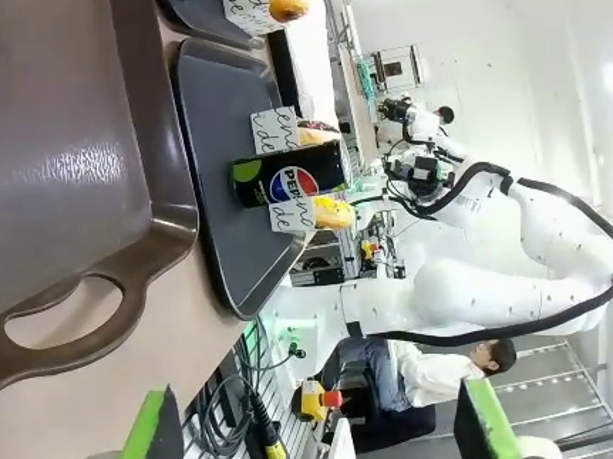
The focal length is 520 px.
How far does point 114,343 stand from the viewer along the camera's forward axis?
215mm

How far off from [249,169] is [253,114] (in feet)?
0.427

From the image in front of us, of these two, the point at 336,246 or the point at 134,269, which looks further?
the point at 336,246

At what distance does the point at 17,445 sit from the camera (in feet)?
0.615

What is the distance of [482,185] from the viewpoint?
3.693 ft

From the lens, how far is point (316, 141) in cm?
60.2

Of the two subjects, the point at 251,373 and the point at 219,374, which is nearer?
the point at 219,374

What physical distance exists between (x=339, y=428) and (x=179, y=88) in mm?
1075

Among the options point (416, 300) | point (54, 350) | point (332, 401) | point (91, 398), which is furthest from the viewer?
point (332, 401)

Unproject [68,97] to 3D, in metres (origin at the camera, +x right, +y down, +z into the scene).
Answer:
(-0.133, -0.074, 0.262)

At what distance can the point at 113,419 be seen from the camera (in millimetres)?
256

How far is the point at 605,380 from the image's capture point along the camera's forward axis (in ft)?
12.985

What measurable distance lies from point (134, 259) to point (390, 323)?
2.596 feet

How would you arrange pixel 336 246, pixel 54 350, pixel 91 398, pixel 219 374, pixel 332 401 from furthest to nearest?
pixel 336 246
pixel 332 401
pixel 219 374
pixel 91 398
pixel 54 350

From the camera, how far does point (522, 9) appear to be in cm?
406.6

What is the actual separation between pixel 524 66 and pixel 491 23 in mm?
485

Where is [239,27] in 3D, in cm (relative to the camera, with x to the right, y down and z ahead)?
(-8.3, -25.4, 61.1)

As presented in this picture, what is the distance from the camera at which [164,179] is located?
34.6 cm

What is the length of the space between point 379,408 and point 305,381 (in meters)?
2.226

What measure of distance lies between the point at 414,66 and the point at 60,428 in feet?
10.715

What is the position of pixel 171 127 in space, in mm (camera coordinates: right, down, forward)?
(-94, -71, 346)

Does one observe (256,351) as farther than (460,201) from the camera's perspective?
No

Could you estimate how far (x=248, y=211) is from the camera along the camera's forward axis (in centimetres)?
52.8
